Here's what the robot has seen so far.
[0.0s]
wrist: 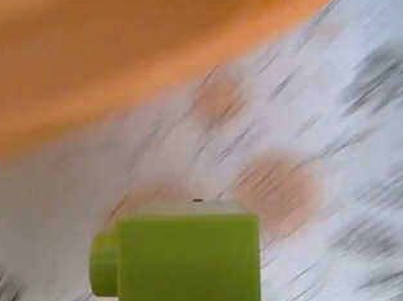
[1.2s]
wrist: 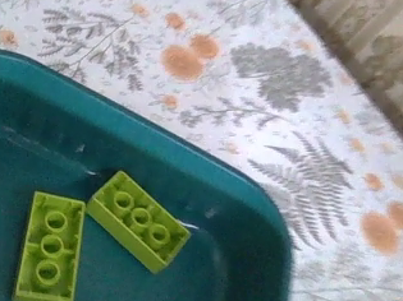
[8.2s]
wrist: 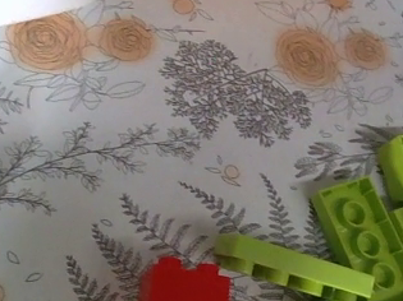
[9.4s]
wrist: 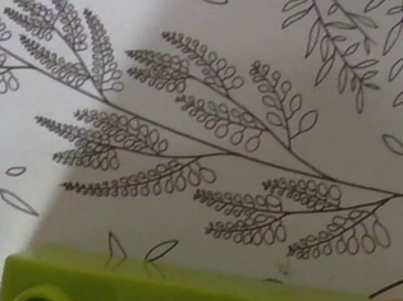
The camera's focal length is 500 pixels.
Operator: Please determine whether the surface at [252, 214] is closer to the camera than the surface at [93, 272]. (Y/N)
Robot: N
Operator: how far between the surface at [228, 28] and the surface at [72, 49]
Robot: 32 millimeters
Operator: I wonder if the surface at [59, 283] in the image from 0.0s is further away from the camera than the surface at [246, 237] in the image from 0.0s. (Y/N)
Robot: Y
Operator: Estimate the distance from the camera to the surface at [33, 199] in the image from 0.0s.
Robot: 157 millimeters
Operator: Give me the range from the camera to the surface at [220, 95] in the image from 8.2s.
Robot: 268 millimeters
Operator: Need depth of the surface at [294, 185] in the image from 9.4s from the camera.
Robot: 98 millimeters
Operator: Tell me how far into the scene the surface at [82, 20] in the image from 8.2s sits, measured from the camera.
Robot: 262 millimeters
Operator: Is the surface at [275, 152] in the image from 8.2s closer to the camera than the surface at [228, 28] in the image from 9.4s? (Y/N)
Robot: N
